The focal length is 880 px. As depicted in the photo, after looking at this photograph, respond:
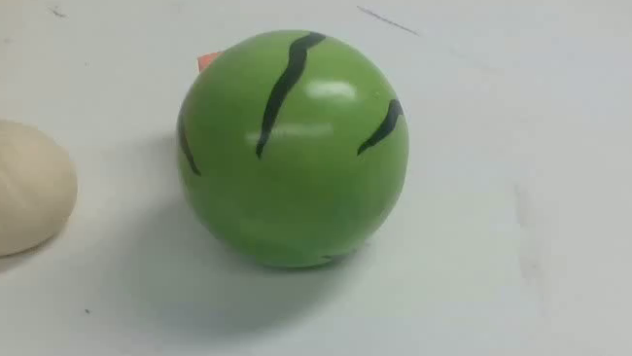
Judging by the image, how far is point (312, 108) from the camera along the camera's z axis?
24.5 cm

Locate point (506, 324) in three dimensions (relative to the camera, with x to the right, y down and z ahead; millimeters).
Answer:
(58, 45, 267)

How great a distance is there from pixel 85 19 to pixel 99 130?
0.296 feet

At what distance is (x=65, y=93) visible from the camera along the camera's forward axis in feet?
1.246

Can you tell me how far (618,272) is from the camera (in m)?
0.280

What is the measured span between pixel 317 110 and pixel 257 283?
2.76 inches

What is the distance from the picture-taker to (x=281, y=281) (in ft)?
0.940

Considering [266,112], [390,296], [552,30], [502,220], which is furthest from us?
[552,30]

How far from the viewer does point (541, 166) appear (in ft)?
1.052

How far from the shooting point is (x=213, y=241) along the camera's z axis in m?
0.302

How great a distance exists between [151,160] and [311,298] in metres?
0.098

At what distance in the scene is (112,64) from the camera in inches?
15.54

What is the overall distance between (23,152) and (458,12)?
0.680 feet

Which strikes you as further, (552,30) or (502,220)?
(552,30)

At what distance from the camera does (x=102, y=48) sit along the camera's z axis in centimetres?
40.5

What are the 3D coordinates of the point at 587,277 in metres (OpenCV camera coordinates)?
(0.086, 0.032, 0.278)

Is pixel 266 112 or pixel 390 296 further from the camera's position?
pixel 390 296

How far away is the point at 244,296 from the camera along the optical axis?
28.2 cm

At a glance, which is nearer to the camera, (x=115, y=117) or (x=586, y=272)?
(x=586, y=272)

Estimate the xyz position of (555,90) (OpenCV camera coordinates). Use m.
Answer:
(0.096, -0.035, 0.355)

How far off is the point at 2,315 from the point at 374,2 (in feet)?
0.736

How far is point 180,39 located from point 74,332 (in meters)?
0.171

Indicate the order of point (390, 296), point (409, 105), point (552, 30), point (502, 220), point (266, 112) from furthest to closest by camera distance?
point (552, 30)
point (409, 105)
point (502, 220)
point (390, 296)
point (266, 112)
